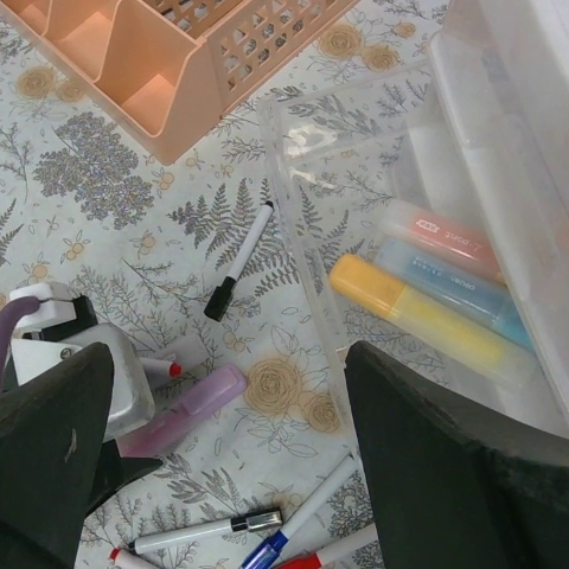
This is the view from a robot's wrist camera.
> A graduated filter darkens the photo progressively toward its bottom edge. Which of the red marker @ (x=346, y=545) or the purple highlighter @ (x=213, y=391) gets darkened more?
The red marker.
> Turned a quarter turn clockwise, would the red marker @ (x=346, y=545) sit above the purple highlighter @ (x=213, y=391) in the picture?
No.
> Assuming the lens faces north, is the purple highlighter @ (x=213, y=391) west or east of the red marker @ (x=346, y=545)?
West.
